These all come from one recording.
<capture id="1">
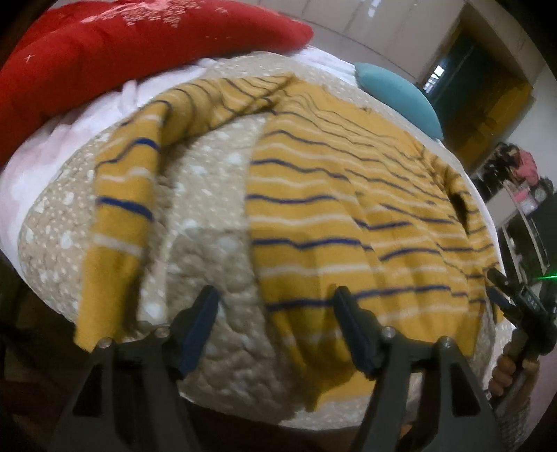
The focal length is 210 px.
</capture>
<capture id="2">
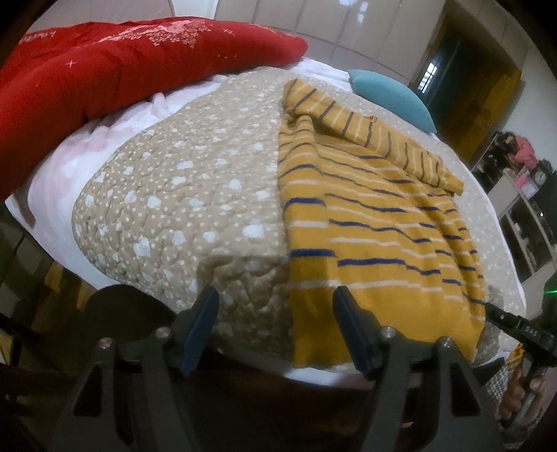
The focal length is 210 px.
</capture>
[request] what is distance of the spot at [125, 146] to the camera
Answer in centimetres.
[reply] 19.4 cm.
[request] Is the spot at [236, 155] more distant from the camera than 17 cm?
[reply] Yep.
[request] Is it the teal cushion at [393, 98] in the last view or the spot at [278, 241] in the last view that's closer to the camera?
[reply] The spot at [278, 241] in the last view.
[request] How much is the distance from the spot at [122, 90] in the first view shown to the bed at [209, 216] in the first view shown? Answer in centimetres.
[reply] 28.9 cm.
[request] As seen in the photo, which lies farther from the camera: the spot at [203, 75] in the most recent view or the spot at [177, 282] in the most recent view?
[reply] The spot at [203, 75] in the most recent view.
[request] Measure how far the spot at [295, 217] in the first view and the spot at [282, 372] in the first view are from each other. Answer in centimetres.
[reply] 10.5 cm.
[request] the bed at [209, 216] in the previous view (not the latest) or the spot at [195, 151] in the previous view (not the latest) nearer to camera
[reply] The bed at [209, 216] in the previous view (not the latest).
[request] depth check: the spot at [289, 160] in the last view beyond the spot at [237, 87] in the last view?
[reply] Nope.
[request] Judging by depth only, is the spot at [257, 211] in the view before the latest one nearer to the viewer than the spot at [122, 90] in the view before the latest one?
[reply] Yep.
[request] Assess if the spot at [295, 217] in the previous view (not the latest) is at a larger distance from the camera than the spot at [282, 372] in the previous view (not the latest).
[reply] Yep.
